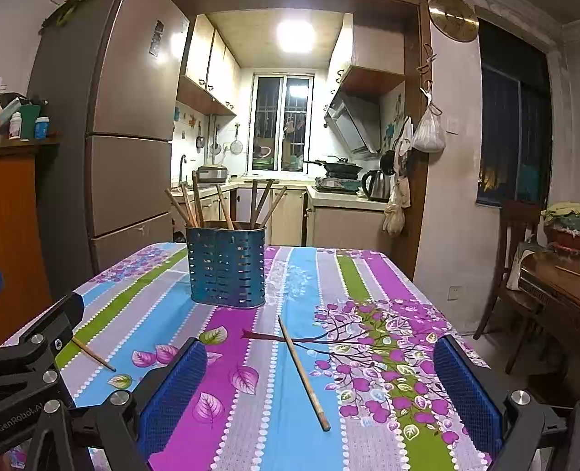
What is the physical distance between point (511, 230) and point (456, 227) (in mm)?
444

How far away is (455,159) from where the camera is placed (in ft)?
4.367

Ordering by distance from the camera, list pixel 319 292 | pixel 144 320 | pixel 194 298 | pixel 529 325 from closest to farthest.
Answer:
1. pixel 144 320
2. pixel 194 298
3. pixel 319 292
4. pixel 529 325

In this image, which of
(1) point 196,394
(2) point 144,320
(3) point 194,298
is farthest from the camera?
(3) point 194,298

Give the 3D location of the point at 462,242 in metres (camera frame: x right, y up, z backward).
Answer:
(1.011, -0.028, -1.438)

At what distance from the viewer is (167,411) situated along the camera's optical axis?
0.072 metres

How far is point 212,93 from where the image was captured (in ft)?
7.571

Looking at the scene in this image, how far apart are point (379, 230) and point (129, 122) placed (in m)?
1.503

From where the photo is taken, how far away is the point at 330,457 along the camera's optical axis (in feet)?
0.630

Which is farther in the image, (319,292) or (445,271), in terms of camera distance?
(445,271)

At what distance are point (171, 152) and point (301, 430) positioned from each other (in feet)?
4.440

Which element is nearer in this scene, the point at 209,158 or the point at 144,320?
the point at 144,320

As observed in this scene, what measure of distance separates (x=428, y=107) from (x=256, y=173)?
2.630 meters

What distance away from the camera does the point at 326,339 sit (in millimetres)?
392

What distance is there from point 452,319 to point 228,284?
1.648m

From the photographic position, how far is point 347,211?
1696 mm

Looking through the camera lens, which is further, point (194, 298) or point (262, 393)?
point (194, 298)

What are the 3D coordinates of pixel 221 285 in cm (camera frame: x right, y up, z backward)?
(-12.1, -8.6, -48.2)

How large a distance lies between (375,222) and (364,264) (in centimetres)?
103.4

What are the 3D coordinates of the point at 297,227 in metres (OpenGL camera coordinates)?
(0.089, 0.085, -3.177)

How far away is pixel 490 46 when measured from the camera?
1.210m

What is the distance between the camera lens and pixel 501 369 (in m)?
1.152

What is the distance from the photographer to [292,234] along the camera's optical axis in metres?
3.215
